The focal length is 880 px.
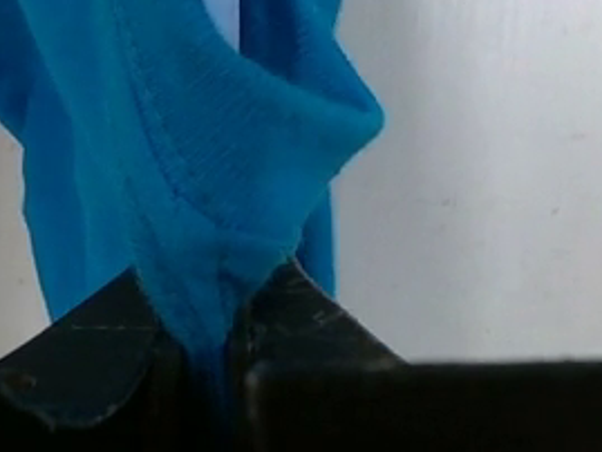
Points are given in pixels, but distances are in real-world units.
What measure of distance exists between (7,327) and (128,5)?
20.7cm

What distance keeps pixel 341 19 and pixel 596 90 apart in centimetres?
7.8

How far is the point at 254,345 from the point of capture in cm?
8.7

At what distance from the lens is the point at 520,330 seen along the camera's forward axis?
0.277 metres

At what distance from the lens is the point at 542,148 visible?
0.865 feet

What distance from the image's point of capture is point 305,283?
0.105 m

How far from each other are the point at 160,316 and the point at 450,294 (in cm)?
19.1

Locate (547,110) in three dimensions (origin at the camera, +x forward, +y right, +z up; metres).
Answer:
(0.261, 0.073, 0.034)

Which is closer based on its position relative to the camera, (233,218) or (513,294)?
(233,218)

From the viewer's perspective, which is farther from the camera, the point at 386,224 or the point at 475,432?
the point at 386,224

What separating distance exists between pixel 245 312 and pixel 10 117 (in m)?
0.152

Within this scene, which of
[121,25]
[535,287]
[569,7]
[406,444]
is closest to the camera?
[406,444]

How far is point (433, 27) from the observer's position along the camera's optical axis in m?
0.257

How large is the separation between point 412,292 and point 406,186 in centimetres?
3.3

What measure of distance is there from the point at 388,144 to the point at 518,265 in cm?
5.4

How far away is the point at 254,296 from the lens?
10.1 centimetres

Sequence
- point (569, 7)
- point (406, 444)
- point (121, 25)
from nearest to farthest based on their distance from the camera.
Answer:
point (406, 444), point (121, 25), point (569, 7)

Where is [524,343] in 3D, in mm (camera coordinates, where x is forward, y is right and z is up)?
(278, 68, -35)

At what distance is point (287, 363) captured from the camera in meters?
0.082

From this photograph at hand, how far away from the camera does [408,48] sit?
0.258m

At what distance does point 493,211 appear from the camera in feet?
0.882

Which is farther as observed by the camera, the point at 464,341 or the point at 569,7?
the point at 464,341

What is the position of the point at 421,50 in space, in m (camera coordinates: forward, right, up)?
(0.258, 0.036, 0.052)
